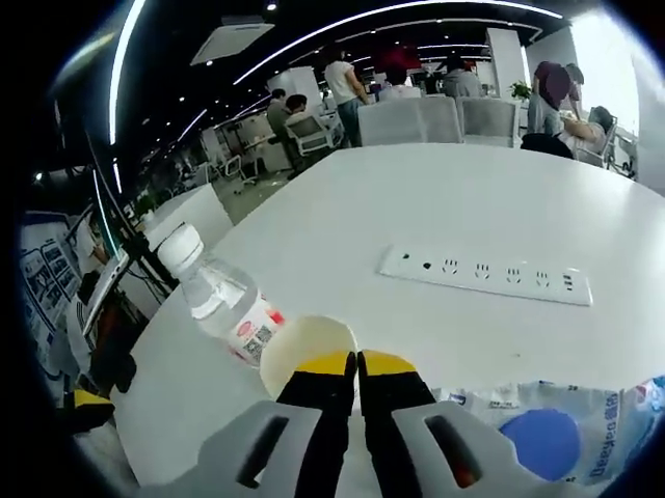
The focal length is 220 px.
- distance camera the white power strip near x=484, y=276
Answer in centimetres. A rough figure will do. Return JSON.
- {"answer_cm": 24}
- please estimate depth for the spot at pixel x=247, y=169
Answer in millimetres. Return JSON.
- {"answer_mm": 4107}
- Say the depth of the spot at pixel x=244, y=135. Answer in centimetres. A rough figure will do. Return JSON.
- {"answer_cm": 436}
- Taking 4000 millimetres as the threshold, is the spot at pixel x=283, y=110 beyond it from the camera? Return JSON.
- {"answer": false}
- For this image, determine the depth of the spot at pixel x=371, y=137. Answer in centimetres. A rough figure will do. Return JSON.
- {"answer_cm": 92}
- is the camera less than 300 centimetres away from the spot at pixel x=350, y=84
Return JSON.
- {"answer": true}
